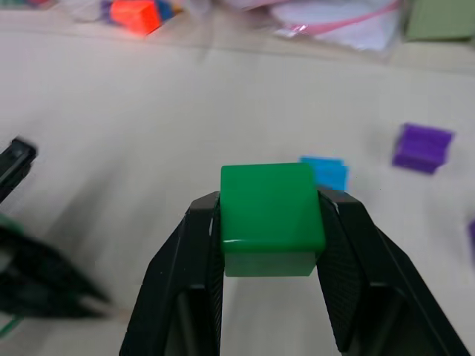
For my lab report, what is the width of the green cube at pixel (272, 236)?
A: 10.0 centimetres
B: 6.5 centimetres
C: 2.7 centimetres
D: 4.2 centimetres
C
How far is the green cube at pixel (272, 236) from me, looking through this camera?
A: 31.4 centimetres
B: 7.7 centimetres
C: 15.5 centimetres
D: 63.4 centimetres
B
